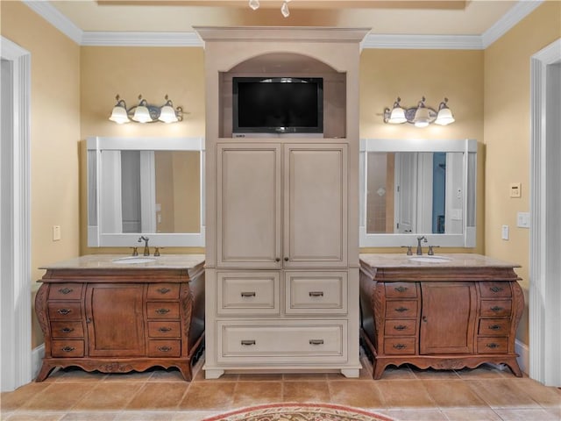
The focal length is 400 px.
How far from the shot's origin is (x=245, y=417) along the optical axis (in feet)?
7.56

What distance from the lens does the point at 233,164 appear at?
2760mm

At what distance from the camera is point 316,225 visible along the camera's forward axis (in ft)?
9.13

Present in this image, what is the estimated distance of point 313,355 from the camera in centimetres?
279

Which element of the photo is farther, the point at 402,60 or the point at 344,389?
the point at 402,60

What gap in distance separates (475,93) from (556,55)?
2.83ft

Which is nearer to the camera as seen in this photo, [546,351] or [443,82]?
[546,351]

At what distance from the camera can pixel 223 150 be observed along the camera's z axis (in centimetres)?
276

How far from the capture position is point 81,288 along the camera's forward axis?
9.04 feet

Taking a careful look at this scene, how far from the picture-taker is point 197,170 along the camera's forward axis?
338cm

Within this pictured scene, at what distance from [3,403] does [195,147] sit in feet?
7.21

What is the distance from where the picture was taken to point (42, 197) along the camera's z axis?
2916mm

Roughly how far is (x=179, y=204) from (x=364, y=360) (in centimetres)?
197

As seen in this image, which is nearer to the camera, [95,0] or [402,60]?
[95,0]

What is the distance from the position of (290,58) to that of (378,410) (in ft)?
8.31

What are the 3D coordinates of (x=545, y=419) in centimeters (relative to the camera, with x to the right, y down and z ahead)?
(154, 121, 230)

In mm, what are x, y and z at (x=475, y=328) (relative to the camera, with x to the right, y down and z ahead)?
(1378, 833, 2801)

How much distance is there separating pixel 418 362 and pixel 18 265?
2.85 m

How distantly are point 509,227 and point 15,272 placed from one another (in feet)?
11.8

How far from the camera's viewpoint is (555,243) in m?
2.70

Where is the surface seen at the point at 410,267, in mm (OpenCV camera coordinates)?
(909, 401, 2768)
